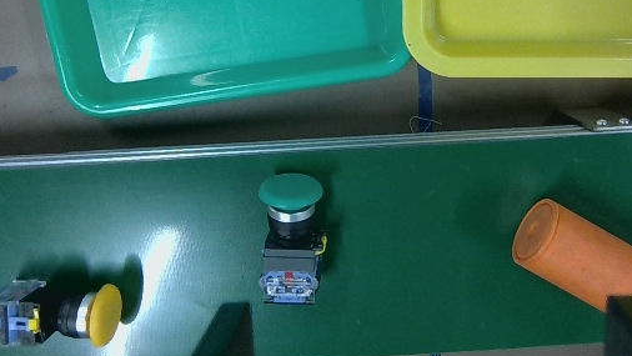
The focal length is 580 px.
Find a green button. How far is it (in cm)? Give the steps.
Pixel: (289, 192)
Edges: (259, 192), (322, 192)
Span in the image = 322 - 259 = 63 px
Real span ≈ 3.9 cm
Distance = focal length · real span / span in the image = 580 · 3.9 / 63 = 35.9 cm
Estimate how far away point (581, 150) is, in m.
0.372
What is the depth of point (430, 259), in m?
0.383
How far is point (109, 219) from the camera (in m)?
0.373
